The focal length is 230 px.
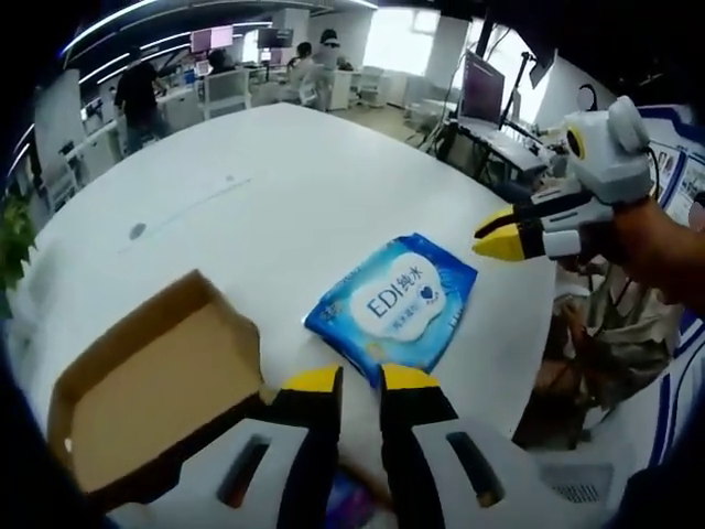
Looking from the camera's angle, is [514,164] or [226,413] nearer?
[226,413]

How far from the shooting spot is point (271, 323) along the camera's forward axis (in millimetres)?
225

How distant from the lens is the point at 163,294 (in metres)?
0.173

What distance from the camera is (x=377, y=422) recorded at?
6.97 inches

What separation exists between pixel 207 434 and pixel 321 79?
382.0 cm

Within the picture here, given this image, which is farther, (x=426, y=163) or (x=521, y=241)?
(x=426, y=163)

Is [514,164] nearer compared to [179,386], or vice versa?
[179,386]

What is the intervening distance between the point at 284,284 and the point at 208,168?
0.376 meters

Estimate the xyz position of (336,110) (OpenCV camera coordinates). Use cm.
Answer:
(-42.3, -259.1, 335.5)

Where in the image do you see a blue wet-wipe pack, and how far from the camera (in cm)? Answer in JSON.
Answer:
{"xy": [394, 302], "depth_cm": 22.1}

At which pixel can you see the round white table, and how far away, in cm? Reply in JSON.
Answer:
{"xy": [275, 187], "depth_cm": 38.0}

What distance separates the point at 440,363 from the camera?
224 mm

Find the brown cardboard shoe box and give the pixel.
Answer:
(149, 386)

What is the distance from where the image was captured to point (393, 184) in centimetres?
44.1

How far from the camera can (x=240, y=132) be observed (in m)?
0.553

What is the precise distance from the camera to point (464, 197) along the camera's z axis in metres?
0.464

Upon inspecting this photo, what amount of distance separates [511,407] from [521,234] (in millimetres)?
203

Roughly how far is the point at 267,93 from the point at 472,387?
3426mm

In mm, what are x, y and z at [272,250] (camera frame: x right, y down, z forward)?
(-115, -15, 287)

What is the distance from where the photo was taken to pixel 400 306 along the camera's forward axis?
22.0 centimetres
